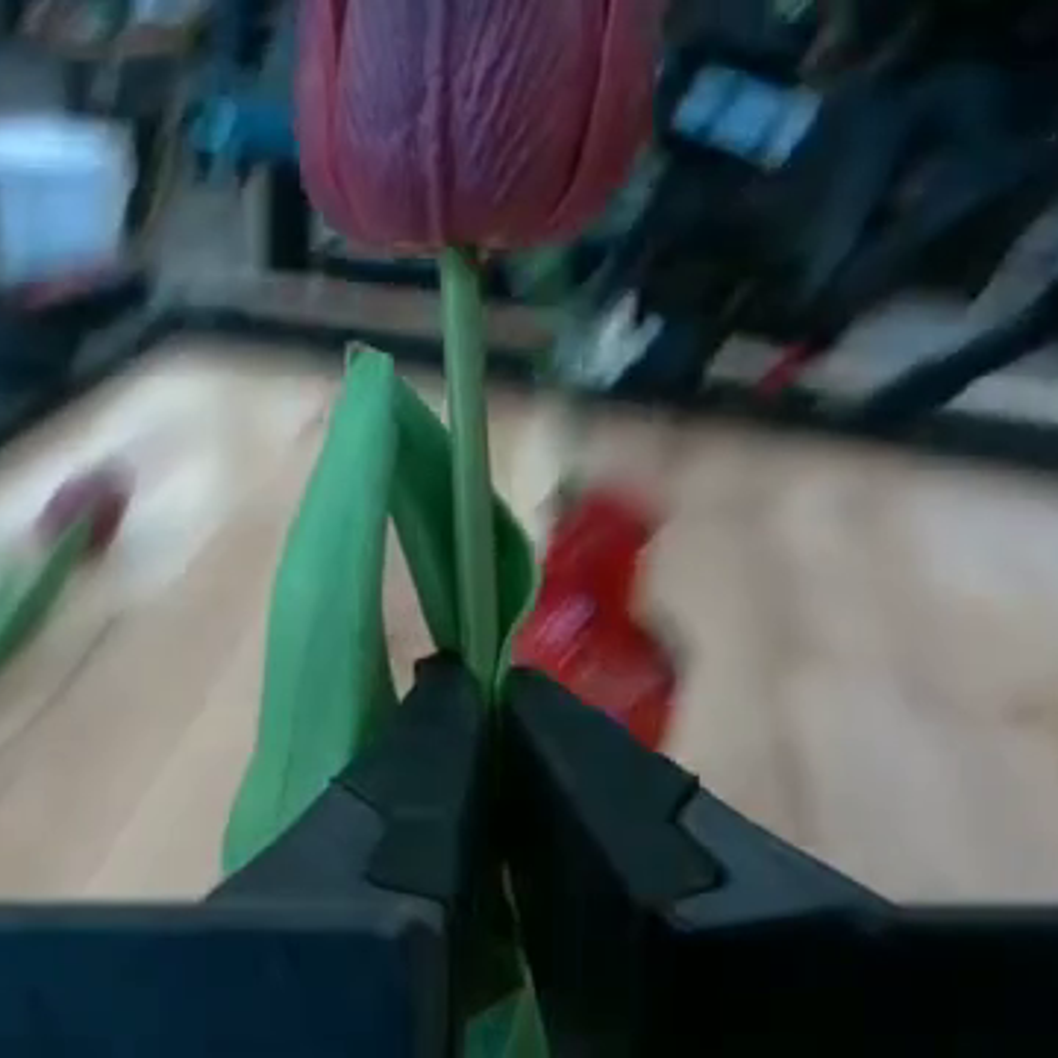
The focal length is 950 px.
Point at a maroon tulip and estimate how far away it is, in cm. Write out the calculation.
Position in the image: (474, 101)
Opposite edges: (298, 124), (650, 124)
Span in the image = 650 - 298 = 352 px
Actual span ~ 3.6 cm
Depth = focal length * actual span / span in the image = 950 * 3.6 / 352 = 9.7 cm
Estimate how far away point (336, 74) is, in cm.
9.4
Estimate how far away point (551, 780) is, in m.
0.08
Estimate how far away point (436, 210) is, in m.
0.09
